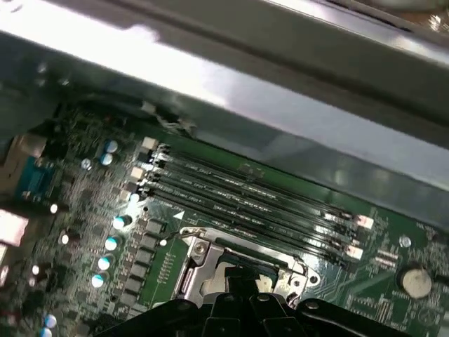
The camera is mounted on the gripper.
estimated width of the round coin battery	22 mm
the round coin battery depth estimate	188 mm
